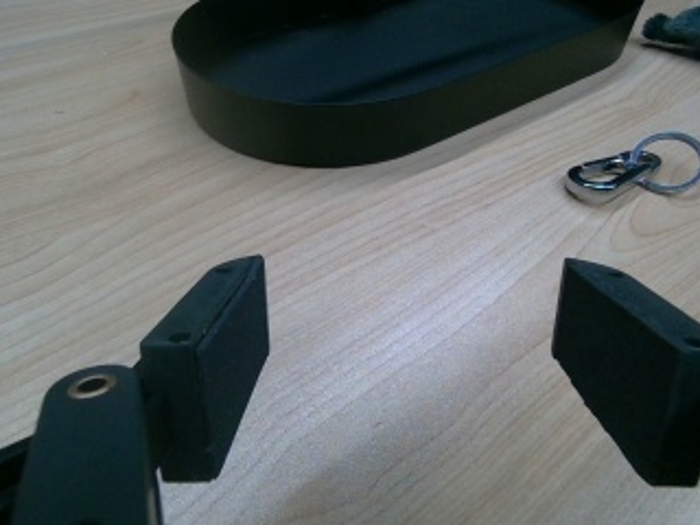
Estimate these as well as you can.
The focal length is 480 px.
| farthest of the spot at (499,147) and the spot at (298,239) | The spot at (499,147). |
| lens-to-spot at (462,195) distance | 0.200 meters. |
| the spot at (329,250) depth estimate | 0.180 meters. |
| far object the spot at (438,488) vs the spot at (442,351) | The spot at (442,351). |
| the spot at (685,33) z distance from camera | 0.280 meters. |
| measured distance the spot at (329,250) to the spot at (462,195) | 0.064 meters. |
